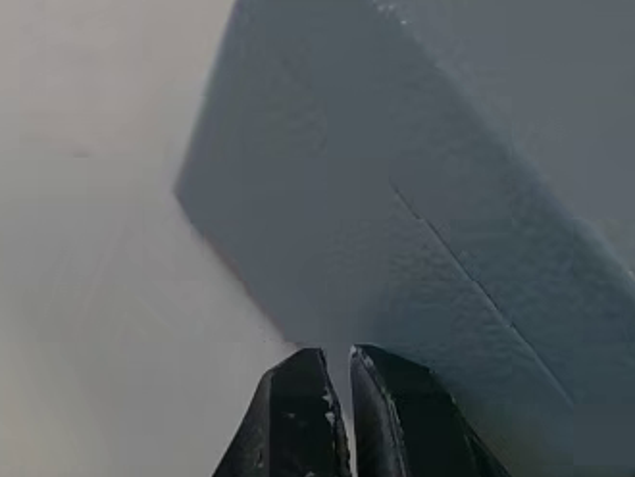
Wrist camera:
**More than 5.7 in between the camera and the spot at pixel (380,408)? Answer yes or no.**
no

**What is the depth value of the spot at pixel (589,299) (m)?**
approximately 0.07 m

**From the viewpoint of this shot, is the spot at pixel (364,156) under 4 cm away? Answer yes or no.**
no

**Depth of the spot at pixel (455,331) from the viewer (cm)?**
approximately 9 cm

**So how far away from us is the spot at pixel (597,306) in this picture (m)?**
approximately 0.07 m

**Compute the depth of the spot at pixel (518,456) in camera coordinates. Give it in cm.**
approximately 9 cm

